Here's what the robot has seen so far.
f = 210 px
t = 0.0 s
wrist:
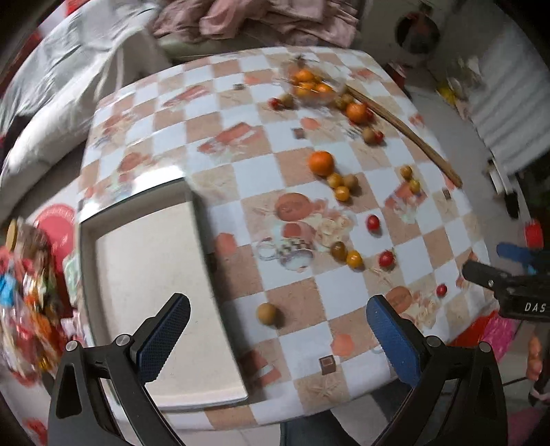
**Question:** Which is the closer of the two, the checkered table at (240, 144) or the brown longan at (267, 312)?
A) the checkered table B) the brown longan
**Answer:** B)

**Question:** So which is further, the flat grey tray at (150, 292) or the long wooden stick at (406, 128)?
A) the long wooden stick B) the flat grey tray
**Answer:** A)

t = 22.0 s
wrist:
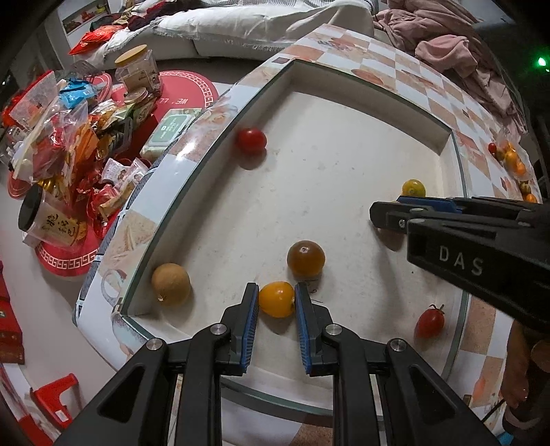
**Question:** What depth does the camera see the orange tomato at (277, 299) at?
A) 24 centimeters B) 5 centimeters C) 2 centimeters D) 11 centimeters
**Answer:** D)

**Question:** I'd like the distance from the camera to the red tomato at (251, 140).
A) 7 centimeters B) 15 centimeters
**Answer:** B)

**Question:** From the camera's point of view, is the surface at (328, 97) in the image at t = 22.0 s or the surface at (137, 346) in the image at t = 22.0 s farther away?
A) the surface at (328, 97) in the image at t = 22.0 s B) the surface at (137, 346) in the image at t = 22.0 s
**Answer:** A)

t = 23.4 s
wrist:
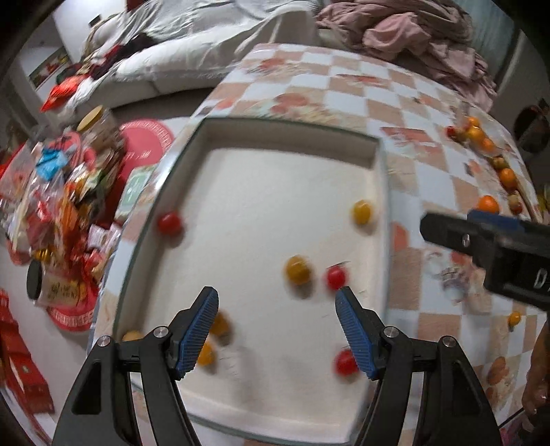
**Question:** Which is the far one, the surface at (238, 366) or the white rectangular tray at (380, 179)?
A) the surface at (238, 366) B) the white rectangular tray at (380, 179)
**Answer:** B)

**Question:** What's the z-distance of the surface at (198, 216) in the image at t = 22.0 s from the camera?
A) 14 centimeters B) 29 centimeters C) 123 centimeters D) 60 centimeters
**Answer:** A)

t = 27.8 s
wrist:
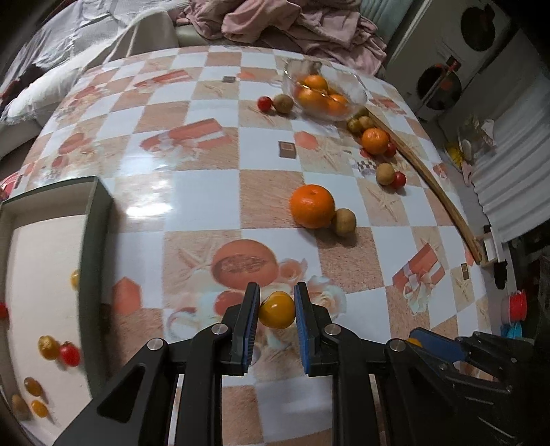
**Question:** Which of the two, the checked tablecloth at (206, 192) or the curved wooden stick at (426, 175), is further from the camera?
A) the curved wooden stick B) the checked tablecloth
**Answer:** A)

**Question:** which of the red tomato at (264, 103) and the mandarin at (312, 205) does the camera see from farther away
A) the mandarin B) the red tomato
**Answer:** B)

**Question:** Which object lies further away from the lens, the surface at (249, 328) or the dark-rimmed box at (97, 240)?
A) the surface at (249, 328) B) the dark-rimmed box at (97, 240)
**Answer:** B)

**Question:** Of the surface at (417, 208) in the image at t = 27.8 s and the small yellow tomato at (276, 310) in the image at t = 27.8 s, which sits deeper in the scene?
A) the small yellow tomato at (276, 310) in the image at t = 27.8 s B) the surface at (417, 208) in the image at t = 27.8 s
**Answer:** B)

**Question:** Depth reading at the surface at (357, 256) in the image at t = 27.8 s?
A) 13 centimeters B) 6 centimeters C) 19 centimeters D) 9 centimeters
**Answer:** C)

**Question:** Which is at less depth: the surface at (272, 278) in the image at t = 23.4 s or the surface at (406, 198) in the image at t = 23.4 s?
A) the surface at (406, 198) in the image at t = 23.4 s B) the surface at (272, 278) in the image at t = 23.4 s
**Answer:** B)

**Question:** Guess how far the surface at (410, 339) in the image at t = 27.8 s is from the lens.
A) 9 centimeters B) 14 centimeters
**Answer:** B)

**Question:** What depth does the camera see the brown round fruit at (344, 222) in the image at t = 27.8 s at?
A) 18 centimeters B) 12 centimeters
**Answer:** A)

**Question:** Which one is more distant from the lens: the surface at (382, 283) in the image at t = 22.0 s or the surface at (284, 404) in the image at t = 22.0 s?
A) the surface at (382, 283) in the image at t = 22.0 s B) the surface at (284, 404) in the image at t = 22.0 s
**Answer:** A)

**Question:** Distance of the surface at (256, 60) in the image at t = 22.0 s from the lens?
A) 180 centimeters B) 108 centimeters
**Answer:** B)

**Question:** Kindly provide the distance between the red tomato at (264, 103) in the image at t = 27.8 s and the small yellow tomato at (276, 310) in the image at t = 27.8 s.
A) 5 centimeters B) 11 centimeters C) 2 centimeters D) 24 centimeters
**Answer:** D)

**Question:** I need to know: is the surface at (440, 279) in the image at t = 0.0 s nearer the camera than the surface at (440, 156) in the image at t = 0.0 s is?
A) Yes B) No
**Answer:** A)

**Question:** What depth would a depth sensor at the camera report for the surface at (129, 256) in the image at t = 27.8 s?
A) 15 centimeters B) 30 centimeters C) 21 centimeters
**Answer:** A)

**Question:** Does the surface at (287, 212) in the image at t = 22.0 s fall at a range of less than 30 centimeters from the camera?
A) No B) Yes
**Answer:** B)

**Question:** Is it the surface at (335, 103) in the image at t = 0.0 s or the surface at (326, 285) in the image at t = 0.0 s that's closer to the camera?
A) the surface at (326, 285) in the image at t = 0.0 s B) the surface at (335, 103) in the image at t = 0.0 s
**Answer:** A)

